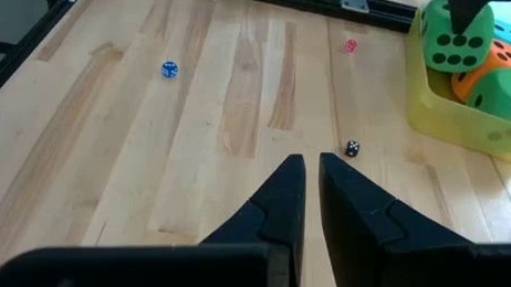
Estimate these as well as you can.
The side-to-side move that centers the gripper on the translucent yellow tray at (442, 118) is 19 cm to the right.
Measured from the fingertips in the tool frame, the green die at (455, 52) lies 21 cm to the right, 3 cm down and 36 cm forward.
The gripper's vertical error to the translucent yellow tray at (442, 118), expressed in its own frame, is 11 cm down.
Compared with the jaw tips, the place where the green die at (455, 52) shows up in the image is higher.
